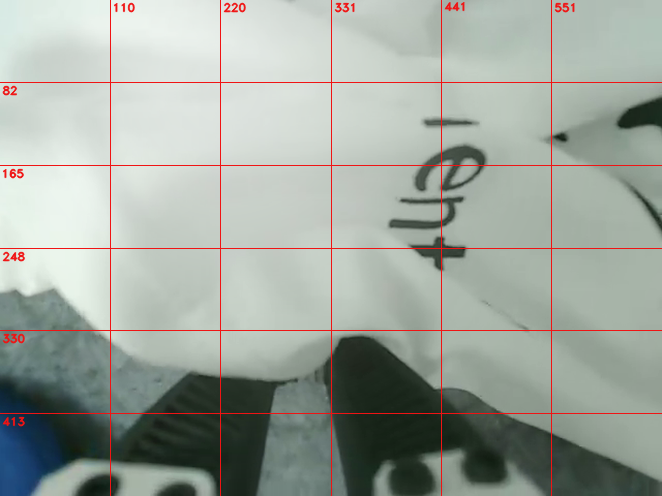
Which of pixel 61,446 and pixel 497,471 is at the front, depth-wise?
Pixel 497,471 is closest.
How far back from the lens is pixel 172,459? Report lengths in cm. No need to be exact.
Pixel 172,459 sits about 10cm away.
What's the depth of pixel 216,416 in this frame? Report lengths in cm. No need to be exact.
Estimated at 11cm.
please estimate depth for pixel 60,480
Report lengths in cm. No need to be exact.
I'd say 9cm.
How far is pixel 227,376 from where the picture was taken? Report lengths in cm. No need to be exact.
That's 13cm.
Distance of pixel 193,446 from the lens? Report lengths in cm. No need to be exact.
Roughly 10cm.
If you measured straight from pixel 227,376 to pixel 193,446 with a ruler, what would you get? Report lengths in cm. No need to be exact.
Roughly 3cm.
